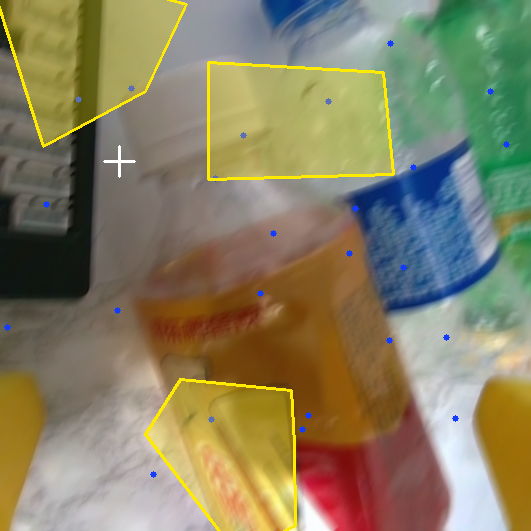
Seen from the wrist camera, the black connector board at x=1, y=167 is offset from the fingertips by 5.1 cm left.
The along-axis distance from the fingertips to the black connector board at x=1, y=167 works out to 1.4 cm.
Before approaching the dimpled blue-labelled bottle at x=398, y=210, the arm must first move 4.1 cm right and 2.3 cm up.
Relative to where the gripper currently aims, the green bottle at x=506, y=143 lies 9.5 cm right and 3.1 cm up.
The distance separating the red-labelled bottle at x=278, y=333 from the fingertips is 2.0 cm.
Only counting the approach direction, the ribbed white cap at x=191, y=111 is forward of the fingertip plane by 2.1 cm.
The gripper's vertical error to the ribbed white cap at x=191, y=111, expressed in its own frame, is 5.7 cm up.
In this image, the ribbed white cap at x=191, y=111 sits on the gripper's left.
